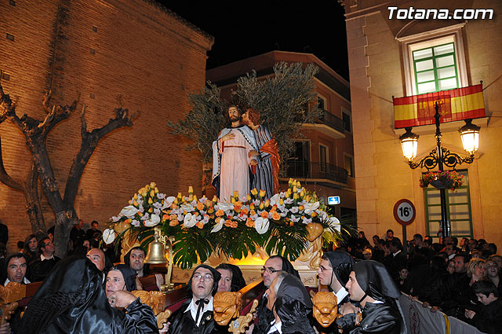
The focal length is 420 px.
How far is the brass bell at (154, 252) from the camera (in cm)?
432.4
